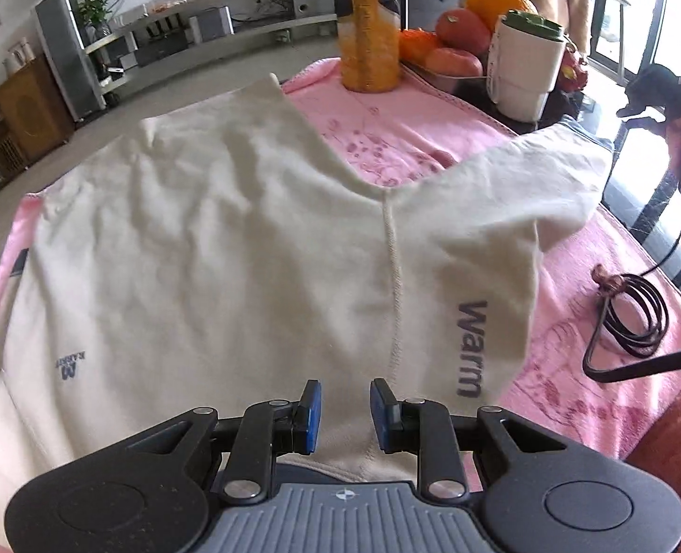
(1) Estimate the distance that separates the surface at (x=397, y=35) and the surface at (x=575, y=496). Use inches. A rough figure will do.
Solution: Approximately 20 in
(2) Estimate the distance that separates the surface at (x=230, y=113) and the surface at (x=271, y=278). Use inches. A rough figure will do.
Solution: Approximately 12 in
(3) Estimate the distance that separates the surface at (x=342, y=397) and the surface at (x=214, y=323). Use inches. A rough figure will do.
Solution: Approximately 4 in
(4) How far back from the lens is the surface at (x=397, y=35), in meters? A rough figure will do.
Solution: Approximately 0.38 m
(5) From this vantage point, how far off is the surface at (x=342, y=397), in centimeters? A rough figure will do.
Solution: Approximately 19 cm
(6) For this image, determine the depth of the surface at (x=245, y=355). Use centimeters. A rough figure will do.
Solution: Approximately 21 cm
